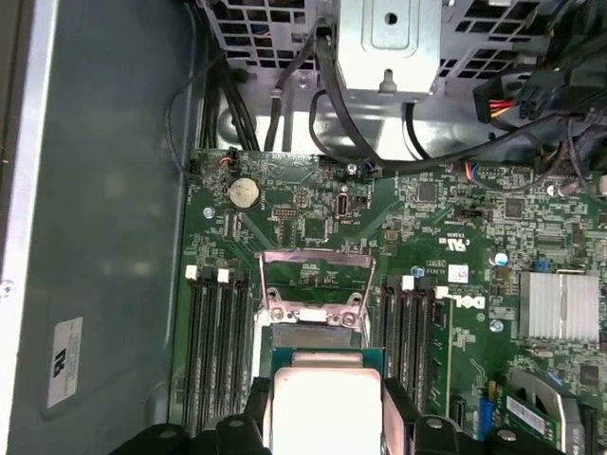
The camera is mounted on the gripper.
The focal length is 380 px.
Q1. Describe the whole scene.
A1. A green Dell circuit board is mounted inside an open metal computer case, with dark memory slots on both sides of an open processor socket. Black cables run across the top, and a silver finned heatsink sits on the right. At the bottom, a black gripper holds what looks like a processor with a shiny, pale metal top.

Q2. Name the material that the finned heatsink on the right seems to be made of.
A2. Silvery metal, likely aluminum

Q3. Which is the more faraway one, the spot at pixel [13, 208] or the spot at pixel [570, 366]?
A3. the spot at pixel [570, 366]

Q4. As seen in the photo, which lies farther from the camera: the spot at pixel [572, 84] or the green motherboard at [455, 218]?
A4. the green motherboard at [455, 218]

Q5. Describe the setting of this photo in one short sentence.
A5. The view is inside an open metal computer case.

